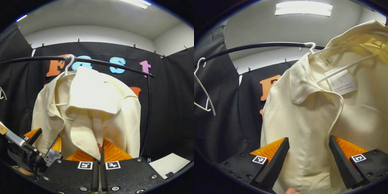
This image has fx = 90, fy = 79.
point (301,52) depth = 156.2 cm
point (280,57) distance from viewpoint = 147.5 cm
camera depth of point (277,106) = 19.1 cm
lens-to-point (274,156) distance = 8.0 cm
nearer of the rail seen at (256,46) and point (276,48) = the rail seen at (256,46)
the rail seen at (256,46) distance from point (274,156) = 30.9 cm
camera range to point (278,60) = 143.1 cm
